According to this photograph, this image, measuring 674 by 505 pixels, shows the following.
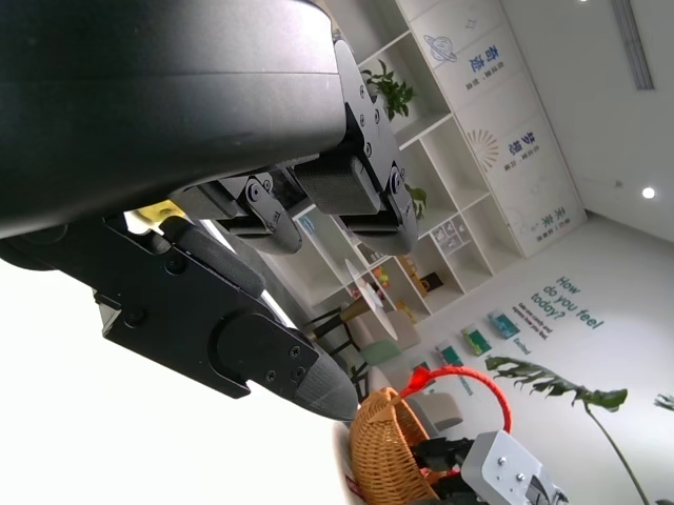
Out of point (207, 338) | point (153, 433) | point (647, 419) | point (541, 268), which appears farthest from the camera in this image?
point (541, 268)

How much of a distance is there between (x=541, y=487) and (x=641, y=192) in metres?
3.62

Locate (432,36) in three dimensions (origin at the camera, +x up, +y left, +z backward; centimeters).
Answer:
(175.9, -72.7, -336.6)

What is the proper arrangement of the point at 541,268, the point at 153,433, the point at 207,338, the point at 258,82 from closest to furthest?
the point at 258,82, the point at 207,338, the point at 153,433, the point at 541,268

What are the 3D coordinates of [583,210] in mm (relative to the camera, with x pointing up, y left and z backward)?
(401, -2321, -3987)

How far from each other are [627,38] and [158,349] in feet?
10.69

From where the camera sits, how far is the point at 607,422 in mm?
2526

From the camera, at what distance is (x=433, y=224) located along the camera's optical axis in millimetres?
4050

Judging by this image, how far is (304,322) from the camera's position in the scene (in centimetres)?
363.2

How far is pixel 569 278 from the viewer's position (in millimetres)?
3557

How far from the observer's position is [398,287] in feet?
14.09

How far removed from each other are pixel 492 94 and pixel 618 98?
986 millimetres

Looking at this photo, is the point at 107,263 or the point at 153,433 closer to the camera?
the point at 107,263

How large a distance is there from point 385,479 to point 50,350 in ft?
1.29

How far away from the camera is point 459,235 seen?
416.4 centimetres

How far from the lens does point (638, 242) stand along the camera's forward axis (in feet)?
11.22

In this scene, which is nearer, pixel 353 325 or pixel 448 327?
pixel 353 325

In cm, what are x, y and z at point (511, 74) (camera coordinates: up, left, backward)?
(151.6, -142.9, -351.3)

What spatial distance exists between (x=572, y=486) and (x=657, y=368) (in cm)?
93.1

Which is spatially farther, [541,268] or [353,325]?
[541,268]

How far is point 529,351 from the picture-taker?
322.8 centimetres

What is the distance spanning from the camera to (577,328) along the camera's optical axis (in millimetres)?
3138

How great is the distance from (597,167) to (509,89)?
988mm
